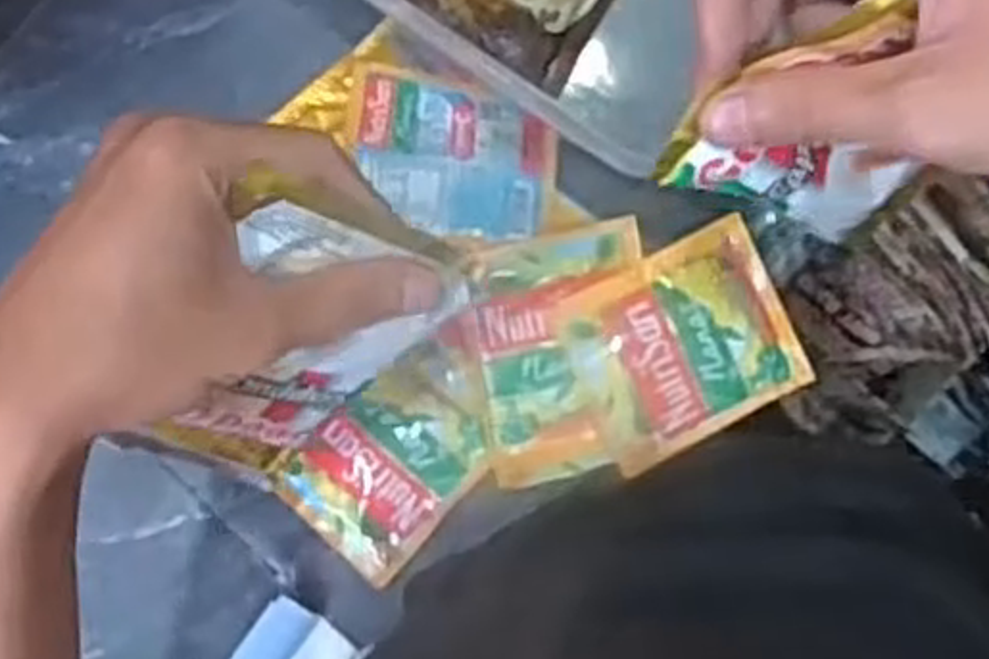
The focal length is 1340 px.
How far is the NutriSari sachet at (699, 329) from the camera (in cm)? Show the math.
Endpoints: (608, 437), (799, 340)
Physical span ≈ 8.5 cm
Span in the image = √((799 − 608)² + (437 − 340)²) = 214 px
Distance = focal length × physical span / span in the image = 1340 × 8.5 / 214 = 53.2 cm
